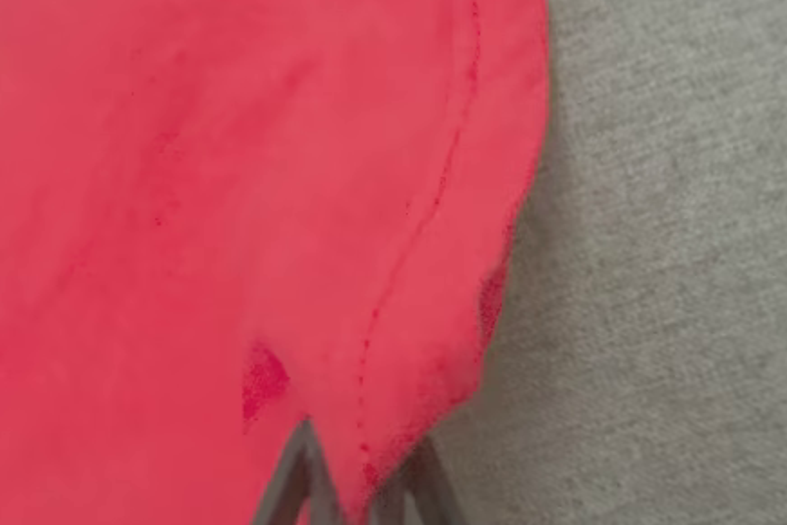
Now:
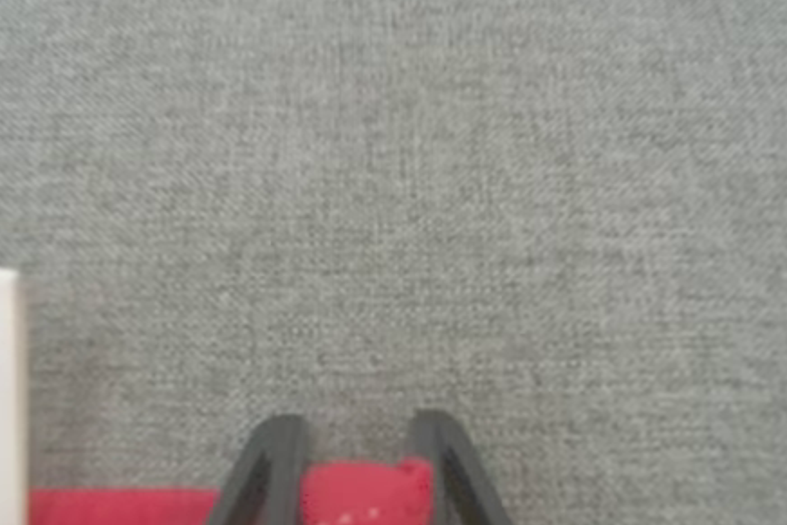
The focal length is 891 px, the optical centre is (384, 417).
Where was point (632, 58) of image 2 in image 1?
out of view
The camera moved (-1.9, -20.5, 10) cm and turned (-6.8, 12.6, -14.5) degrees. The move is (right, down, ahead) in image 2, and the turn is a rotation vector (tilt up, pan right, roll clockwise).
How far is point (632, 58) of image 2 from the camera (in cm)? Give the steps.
Same point in image 1: out of view, so can't triangulate
Depth ≈ 13.0 cm
